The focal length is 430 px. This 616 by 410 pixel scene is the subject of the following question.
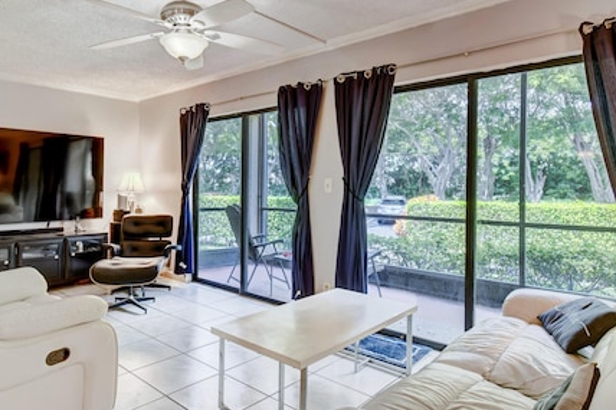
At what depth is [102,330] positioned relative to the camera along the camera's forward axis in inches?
83.3

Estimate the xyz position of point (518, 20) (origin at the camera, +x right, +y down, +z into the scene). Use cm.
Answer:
(135, -120, 292)

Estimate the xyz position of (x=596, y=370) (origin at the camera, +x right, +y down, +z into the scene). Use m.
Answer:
(0.79, 0.46, 1.31)

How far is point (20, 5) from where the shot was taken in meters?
2.77

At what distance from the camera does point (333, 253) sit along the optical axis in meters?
3.86

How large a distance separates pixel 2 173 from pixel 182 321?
271 centimetres

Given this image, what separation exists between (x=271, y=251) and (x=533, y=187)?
259 centimetres

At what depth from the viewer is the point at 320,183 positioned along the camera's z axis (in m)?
3.92

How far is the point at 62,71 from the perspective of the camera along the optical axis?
437 cm

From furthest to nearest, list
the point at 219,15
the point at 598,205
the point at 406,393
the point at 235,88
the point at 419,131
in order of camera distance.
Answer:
the point at 235,88
the point at 419,131
the point at 598,205
the point at 219,15
the point at 406,393

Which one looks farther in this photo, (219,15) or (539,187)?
(539,187)

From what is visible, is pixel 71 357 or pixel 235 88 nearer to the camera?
pixel 71 357

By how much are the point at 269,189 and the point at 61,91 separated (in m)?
2.92

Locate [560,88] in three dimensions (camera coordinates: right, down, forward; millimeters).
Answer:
(1626, -767, 2979)

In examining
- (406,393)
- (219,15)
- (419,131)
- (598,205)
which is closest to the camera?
(406,393)

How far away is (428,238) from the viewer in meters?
3.52

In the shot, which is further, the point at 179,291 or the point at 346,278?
the point at 179,291

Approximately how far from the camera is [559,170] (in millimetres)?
3021

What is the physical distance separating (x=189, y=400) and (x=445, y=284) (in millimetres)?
2068

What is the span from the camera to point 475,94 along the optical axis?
3.23 meters

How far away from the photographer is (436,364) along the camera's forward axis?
211 centimetres

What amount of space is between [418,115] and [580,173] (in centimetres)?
116

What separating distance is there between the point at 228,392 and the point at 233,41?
7.48 ft
